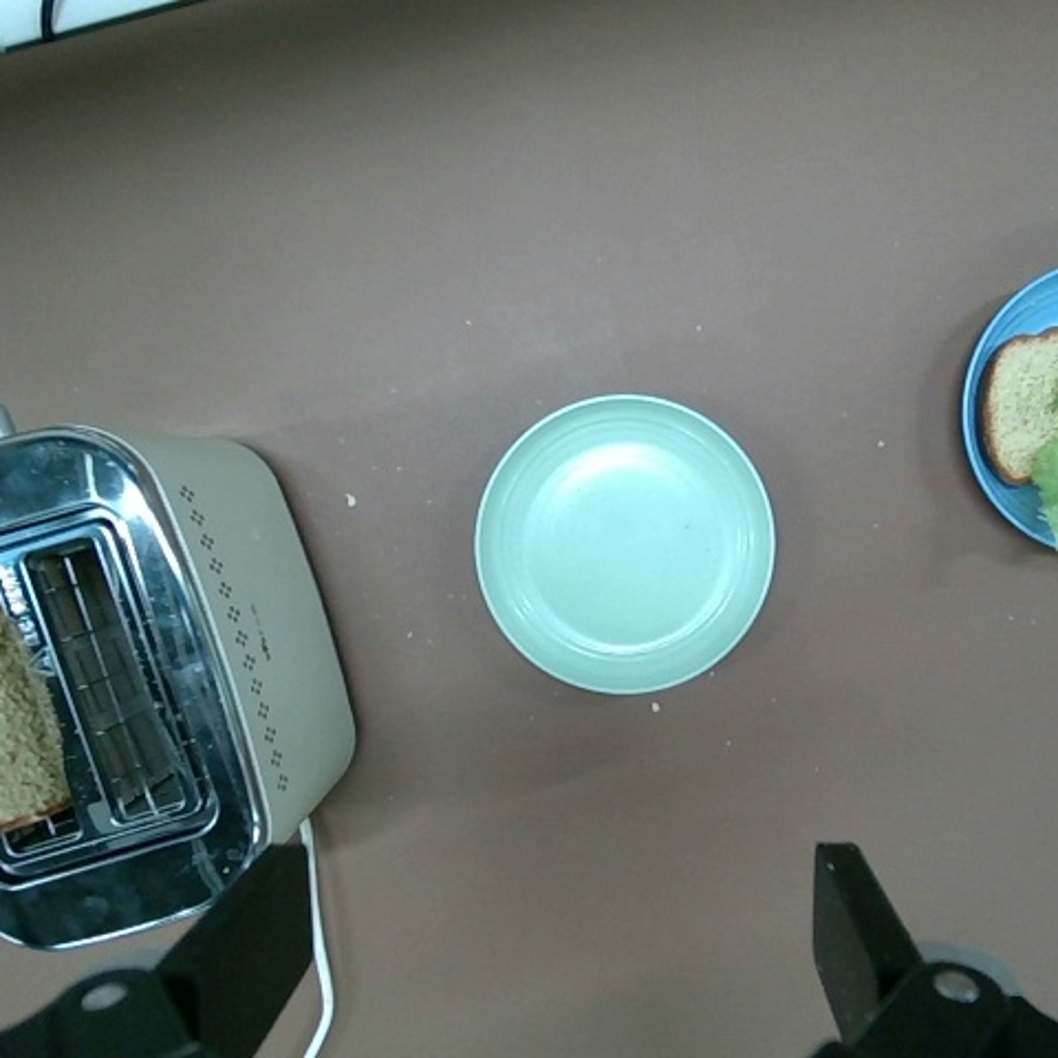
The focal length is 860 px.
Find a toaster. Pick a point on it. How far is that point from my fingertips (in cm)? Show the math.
Where the fingertips would meet: at (566, 861), depth ~ 16.4 cm
Toaster: at (144, 563), depth ~ 40.4 cm
Forward = object depth - fingertip depth = 40.4 - 16.4 = 24.0 cm
Right of the fingertips ~ -21.6 cm
Down from the fingertips ~ -5.1 cm
Distance = sqrt(forward**2 + right**2 + down**2) = sqrt(24.0**2 + (-21.6)**2 + (-5.1)**2) = 32.7 cm
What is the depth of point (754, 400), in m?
0.587
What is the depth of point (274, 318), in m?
0.576
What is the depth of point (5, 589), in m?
0.403
